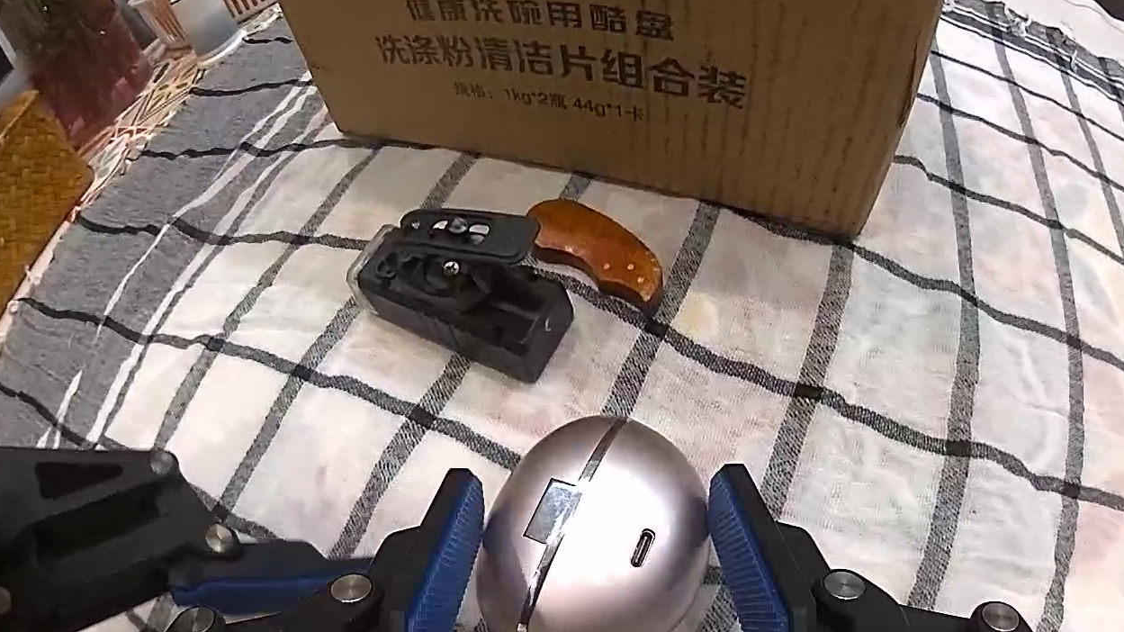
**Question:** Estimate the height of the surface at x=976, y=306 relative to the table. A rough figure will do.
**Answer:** about 0mm

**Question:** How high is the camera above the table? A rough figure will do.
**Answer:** about 144mm

